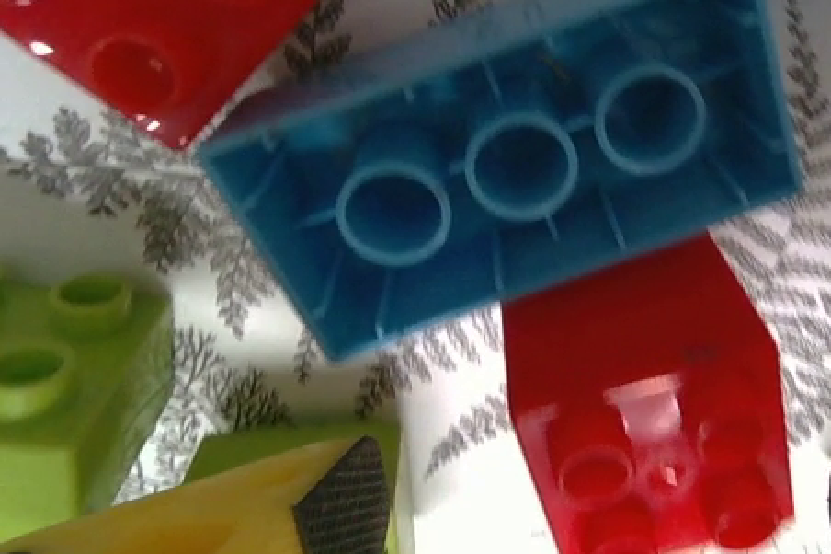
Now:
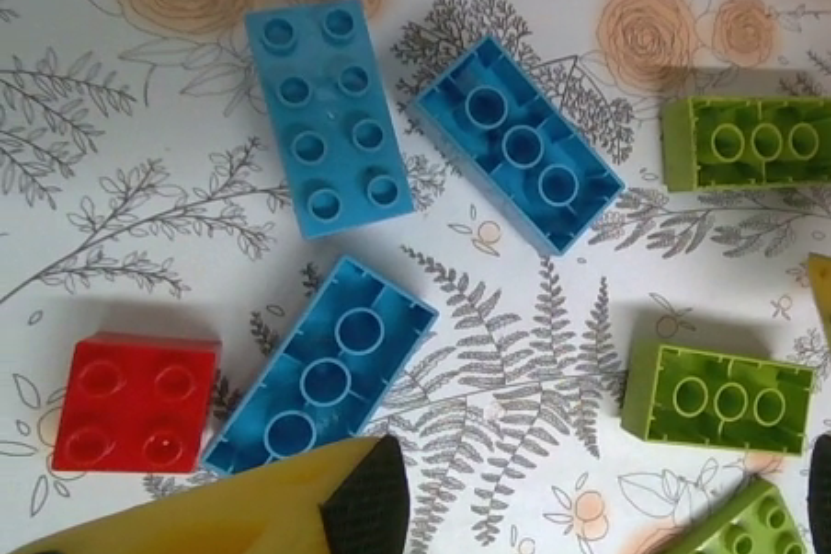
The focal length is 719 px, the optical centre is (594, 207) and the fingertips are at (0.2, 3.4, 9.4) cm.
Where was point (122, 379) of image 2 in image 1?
out of view
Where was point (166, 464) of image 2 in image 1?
[139, 108]
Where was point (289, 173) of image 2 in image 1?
out of view
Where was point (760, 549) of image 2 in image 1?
out of view
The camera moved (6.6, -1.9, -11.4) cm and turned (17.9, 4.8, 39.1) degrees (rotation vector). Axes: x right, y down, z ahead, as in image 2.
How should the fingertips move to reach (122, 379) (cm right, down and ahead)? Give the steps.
Match in image 1: out of view, so can't triangulate
Estimated depth ≈ 17.5 cm
Right of the camera ≈ -11.7 cm
Down from the camera ≈ 4.2 cm
Offset = (right, down, depth) - fingertips = (-11.7, 4.2, 17.5) - (0.2, 3.4, 9.4) = (-11.9, 0.8, 8.1) cm
Is that point where the fingertips would close? no
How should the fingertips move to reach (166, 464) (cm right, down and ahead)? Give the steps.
Match in image 1: (139, 108)
Lens distortion: small
Corrected for the turn = (139, 108) rotated by (-17.9, -4.8, -39.1) degrees = (140, 696)
Parallax in y = 696 - 464 = 232 px
Pixels from centre = 696 - 207 = 489 px
Depth = (focal length * move down - pixels from centre * move ahead) / parallax = (719 * (-1.9) - 489 * (-11.4)) / 232 = (-1366.1 - (-5574.6)) / 232 = 4208.5 / 232 = 18.1 cm
Right of the camera ≈ -10.9 cm
Down from the camera ≈ 6.6 cm
Offset = (right, down, depth) - fingertips = (-10.9, 6.6, 18.1) - (0.2, 3.4, 9.4) = (-11.1, 3.2, 8.7) cm
Is that point where the fingertips would close? no
